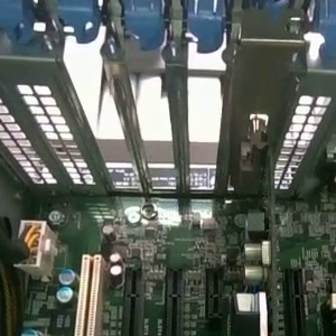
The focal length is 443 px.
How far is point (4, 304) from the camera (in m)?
0.210
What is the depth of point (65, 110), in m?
0.169
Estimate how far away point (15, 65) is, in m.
0.145
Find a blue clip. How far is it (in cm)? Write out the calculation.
Location: (146, 2)
Edge pixels: (123, 11), (165, 11)
Span in the image = 165 − 123 = 42 px
Real span ≈ 1.3 cm
Depth = focal length × real span ÷ span in the image = 443 × 1.3 ÷ 42 = 13.7 cm
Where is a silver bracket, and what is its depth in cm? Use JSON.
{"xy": [262, 86], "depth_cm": 15.8}
